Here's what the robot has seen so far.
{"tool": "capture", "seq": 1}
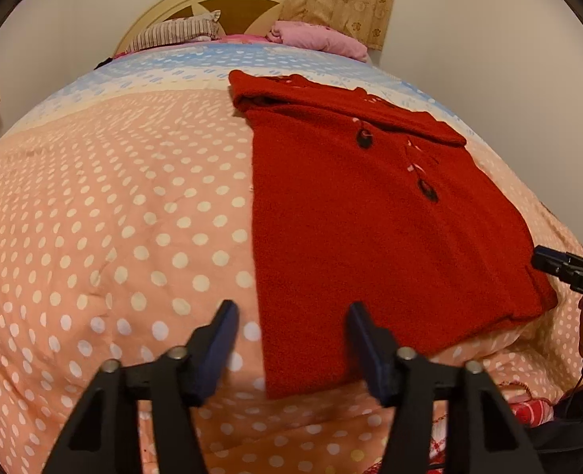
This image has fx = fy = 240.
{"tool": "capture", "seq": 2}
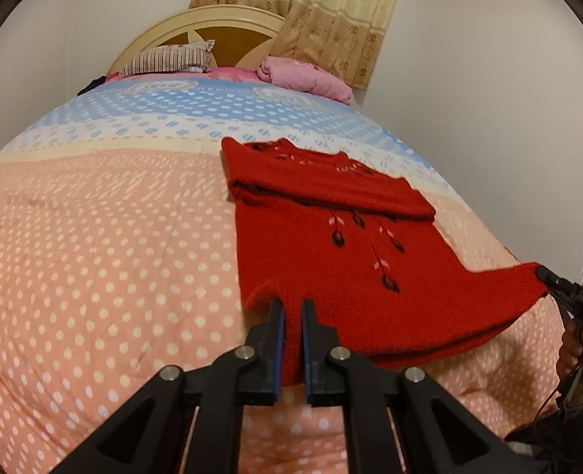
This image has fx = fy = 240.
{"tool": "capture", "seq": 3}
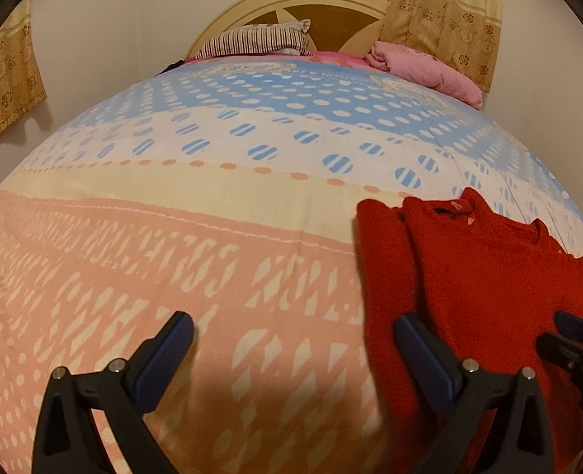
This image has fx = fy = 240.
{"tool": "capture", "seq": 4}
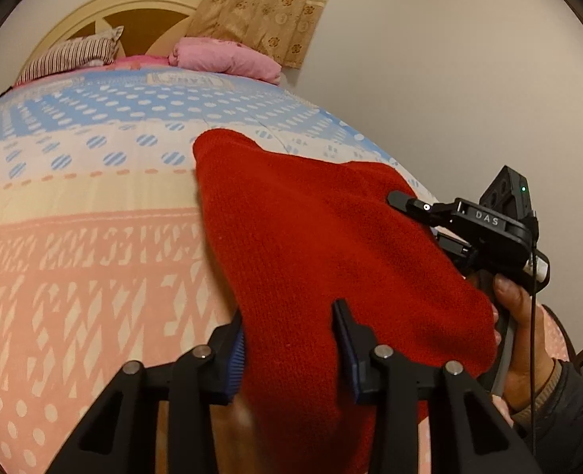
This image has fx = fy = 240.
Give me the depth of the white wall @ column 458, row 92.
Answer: I'd estimate 98.7cm.
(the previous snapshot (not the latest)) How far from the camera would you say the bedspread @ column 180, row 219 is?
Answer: That's 16.1cm.
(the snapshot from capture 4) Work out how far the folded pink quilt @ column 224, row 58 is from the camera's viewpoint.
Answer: The depth is 86.0cm.
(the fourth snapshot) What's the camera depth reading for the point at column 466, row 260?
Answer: About 21.2cm.
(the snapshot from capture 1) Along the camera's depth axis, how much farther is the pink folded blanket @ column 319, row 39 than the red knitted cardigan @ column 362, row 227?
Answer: About 85.9cm.
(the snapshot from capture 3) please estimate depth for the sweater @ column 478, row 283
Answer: It's roughly 11.5cm from the lens.
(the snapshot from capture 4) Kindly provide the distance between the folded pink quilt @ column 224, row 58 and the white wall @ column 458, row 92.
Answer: My estimate is 127.9cm.
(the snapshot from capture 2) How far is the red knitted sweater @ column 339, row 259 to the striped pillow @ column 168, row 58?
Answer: They're about 160.7cm apart.
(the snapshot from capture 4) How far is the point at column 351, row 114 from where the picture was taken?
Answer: Around 173.6cm.
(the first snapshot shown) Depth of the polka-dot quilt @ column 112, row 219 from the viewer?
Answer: Maybe 13.3cm.
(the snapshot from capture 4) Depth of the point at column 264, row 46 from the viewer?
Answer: The camera is 122.7cm from the point at column 264, row 46.
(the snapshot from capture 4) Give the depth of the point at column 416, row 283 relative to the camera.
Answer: I'd say 15.5cm.
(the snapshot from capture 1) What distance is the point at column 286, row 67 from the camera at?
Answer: Depth: 53.1cm.
